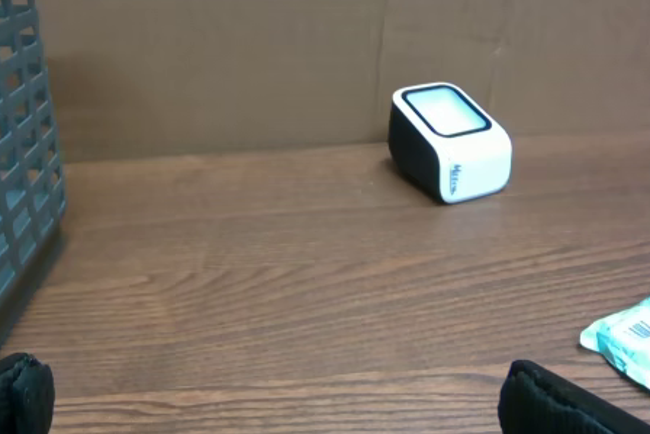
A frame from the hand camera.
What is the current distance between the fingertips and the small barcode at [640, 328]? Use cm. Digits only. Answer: 31.2
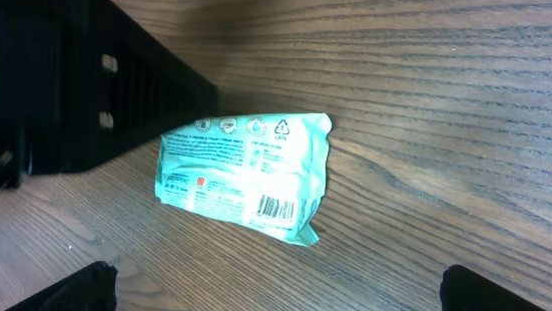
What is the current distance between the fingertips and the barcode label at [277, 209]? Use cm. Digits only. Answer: 11.1
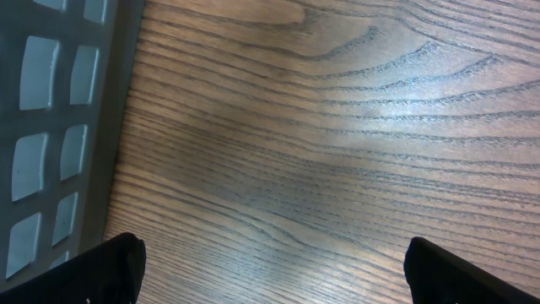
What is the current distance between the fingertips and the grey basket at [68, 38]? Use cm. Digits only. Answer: 11.2
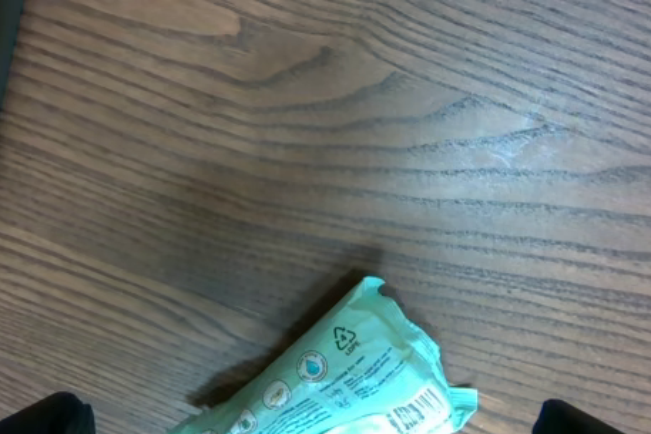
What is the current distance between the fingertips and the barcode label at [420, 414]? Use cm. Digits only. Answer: 11.8
